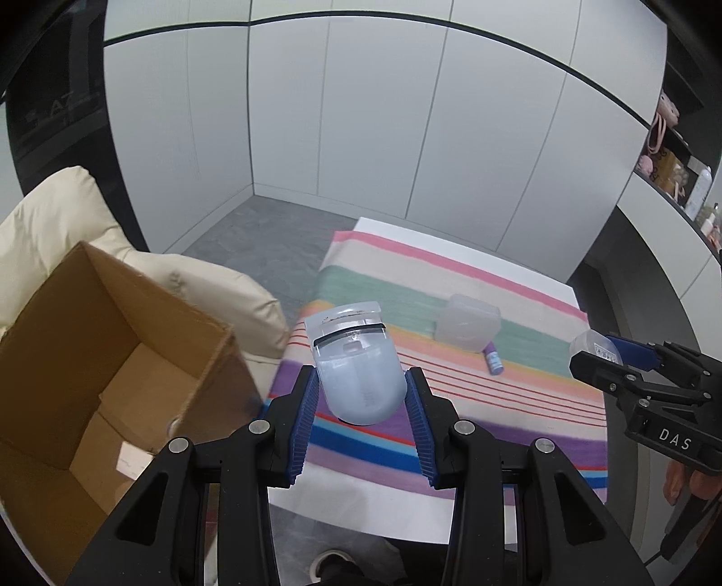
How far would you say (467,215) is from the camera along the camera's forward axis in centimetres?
114.0

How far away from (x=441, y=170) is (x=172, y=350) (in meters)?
1.134

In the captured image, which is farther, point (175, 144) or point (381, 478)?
point (175, 144)

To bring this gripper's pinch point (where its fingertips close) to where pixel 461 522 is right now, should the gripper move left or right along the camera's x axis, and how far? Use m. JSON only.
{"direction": "right", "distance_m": 0.022}

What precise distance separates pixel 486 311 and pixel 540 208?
97.8 cm

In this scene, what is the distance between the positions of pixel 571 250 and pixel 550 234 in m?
0.153

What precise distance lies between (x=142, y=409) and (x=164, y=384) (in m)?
0.056

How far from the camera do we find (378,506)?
0.244m

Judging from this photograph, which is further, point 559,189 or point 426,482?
point 559,189

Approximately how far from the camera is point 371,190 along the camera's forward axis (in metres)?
1.232

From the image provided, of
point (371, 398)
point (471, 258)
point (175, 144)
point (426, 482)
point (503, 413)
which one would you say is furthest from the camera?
point (175, 144)

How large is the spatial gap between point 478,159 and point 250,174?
1.183m

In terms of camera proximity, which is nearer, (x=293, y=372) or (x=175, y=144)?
(x=293, y=372)

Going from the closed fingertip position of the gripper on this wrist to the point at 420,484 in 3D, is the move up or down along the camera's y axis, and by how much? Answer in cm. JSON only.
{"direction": "down", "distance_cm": 17.1}

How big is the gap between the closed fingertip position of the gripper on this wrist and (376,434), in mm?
207

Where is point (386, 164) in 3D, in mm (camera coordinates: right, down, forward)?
(120, -619, 1110)

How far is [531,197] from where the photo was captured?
37.40 inches

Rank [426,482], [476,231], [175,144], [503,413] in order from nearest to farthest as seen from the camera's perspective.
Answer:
[426,482] < [503,413] < [175,144] < [476,231]

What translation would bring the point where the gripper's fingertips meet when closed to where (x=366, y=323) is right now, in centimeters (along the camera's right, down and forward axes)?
(0.4, -2.6, -0.4)

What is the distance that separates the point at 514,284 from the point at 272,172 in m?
1.325

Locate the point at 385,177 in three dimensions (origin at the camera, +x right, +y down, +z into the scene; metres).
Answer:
(0.117, -0.575, 1.159)

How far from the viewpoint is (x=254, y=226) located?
1.272 meters

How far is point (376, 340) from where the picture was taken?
0.405 feet

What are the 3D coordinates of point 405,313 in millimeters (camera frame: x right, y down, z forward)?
(71, 15, 421)

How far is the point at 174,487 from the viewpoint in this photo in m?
0.046

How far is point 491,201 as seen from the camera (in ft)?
3.442

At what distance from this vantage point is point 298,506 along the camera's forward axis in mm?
235
